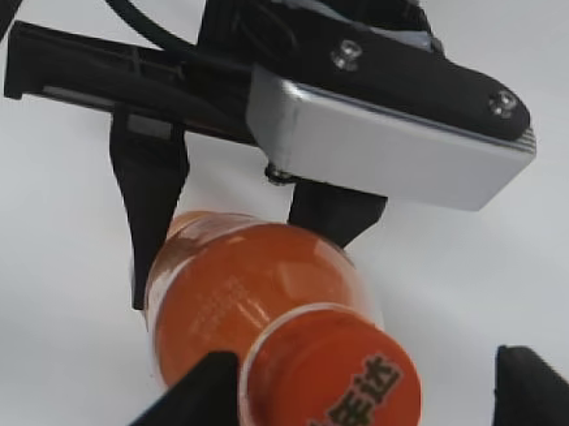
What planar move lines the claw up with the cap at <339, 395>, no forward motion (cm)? Left: 0.6 centimeters / up: 0.8 centimeters.
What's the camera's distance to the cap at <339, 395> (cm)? 10.9 centimeters.
